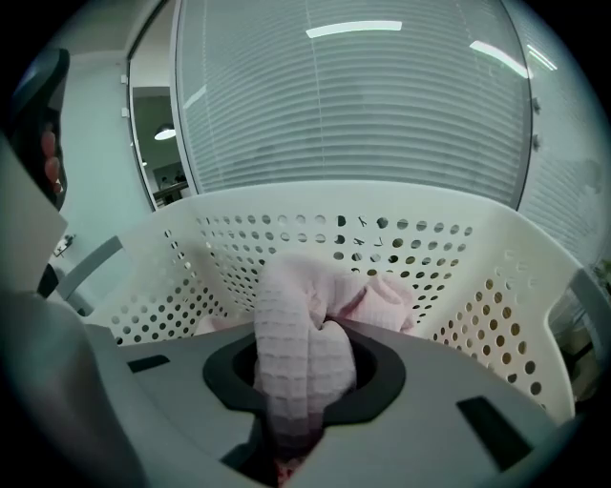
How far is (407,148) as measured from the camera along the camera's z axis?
240 mm

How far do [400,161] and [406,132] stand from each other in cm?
6.6

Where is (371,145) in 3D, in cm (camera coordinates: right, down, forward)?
(14.4, -21.6, 26.6)

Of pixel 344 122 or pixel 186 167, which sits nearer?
pixel 344 122

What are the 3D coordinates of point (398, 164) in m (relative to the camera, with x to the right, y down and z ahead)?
(0.205, -0.176, 0.266)

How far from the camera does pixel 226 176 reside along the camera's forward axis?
447mm

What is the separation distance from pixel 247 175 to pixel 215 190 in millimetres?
192

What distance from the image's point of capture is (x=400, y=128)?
221 mm

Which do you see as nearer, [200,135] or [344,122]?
[344,122]

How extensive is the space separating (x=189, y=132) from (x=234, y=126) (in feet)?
0.837

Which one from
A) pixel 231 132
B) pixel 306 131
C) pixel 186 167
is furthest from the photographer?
pixel 186 167

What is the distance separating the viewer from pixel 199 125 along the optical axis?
0.358 m

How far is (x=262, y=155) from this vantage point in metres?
0.367

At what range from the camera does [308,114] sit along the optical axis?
0.270 metres

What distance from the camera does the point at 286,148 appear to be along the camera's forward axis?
0.334m

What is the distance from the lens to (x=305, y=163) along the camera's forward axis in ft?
1.127

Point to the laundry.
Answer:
[296, 362]

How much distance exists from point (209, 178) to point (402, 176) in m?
0.641
